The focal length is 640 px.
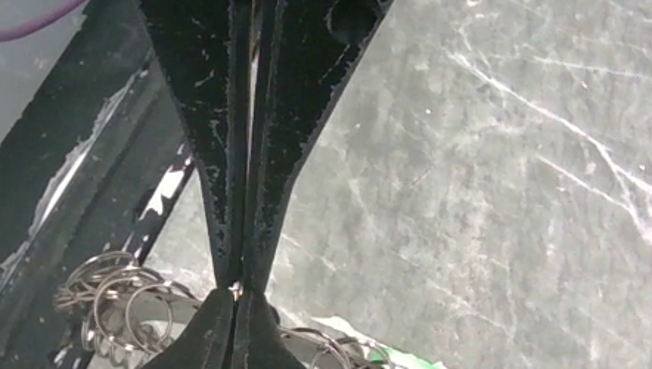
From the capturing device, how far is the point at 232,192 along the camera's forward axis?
12.7cm

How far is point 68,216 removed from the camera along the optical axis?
0.363 metres

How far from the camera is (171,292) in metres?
0.345

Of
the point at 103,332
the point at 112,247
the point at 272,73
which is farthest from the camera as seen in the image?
the point at 112,247

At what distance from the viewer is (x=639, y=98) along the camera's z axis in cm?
41.4

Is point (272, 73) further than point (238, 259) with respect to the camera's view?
No

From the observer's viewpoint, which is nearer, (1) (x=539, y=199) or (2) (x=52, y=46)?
(1) (x=539, y=199)

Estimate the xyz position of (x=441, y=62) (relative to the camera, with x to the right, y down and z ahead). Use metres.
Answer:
(0.073, -0.077, 0.426)

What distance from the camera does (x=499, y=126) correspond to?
0.403 metres

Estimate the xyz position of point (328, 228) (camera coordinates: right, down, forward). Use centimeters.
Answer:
(0.0, 2.5, 36.7)

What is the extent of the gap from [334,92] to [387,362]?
0.804 ft

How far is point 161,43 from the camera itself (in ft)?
0.341

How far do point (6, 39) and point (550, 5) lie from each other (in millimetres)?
368

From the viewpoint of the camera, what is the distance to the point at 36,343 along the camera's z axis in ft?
1.072

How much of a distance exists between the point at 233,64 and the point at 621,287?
310 millimetres

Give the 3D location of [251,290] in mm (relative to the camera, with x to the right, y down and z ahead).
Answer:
(-17, 24, 145)

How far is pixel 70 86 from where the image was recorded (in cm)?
40.6

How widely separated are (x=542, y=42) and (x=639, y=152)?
0.094 m

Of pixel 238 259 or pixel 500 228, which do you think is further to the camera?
pixel 500 228

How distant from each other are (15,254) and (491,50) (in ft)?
1.050

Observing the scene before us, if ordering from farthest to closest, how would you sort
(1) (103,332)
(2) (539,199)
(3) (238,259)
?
(2) (539,199) → (1) (103,332) → (3) (238,259)

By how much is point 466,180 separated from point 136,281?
199 mm

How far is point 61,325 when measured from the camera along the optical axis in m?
0.333
